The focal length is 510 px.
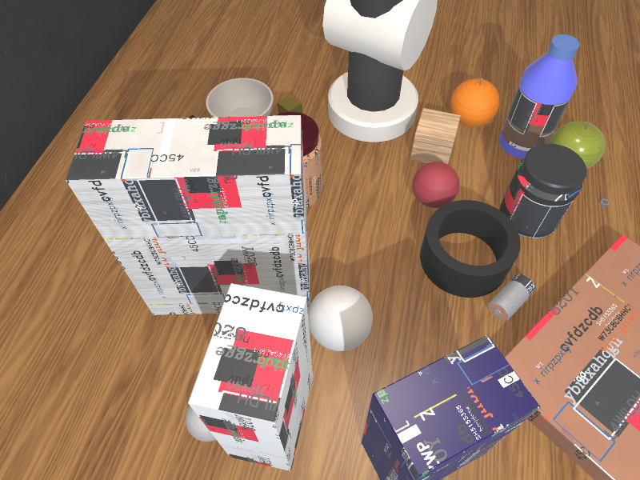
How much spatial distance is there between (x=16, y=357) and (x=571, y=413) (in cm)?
55.9

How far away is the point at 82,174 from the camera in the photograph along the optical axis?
0.377 m

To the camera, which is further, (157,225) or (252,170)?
(157,225)

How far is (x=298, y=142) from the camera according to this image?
392mm

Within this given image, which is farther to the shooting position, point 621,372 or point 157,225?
point 621,372

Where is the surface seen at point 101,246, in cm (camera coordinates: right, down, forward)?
(-26.5, 0.8, 61.5)

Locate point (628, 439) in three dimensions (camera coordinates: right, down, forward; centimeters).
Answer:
(27.6, 17.9, 45.5)

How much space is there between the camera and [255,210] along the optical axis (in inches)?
16.15

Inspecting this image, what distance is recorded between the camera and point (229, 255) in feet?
1.525

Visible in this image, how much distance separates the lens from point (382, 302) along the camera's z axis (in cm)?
56.8

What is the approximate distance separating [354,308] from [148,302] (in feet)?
0.719

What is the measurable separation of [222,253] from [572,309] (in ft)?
1.190

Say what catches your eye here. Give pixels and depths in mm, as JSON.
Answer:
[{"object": "cube", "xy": [434, 136], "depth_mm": 643}, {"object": "ball", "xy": [435, 184], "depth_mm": 598}, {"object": "box", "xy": [445, 414], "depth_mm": 348}]

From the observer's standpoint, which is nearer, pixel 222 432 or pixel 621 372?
pixel 222 432

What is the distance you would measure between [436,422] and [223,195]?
0.226 m

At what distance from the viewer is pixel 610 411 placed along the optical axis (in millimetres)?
469

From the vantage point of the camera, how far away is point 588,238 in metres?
0.612

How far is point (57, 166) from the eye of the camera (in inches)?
27.17
